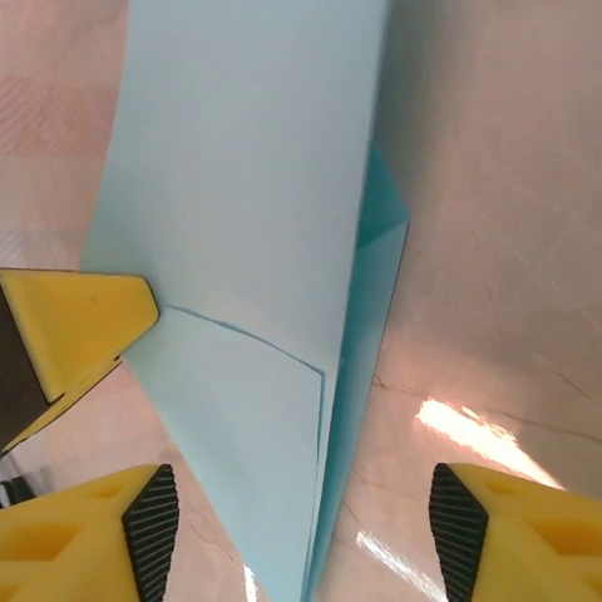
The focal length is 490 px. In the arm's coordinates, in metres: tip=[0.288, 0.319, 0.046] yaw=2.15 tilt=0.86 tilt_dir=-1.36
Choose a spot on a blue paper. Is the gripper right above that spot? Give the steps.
Blue paper: at (230, 201)
Spot straight below the gripper: (418, 428)
Gap right in the picture: about -0.063 m
Gap up in the picture: about 0.055 m
Picture right, in the arm's axes = (cos(yaw), sin(yaw)) = (cos(2.15), sin(2.15)) = (-0.547, 0.837)
Picture up, in the arm's axes = (-sin(yaw), cos(yaw)) = (-0.837, -0.547)
Move = gap right * picture right + gap up * picture up = -0.063 * (-0.547, 0.837) + 0.055 * (-0.837, -0.547) = (-0.012, -0.083) m
Goal = tip + move = (0.288, 0.319) + (-0.012, -0.083) = (0.276, 0.236) m
Length of the move = sqrt((-0.012)^2 + (-0.083)^2) = 0.084 m
Lined up (within 0.02 m)? 0.084 >= 0.02, so no
